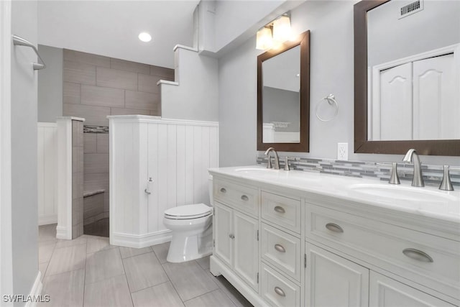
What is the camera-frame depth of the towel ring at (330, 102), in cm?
158.0
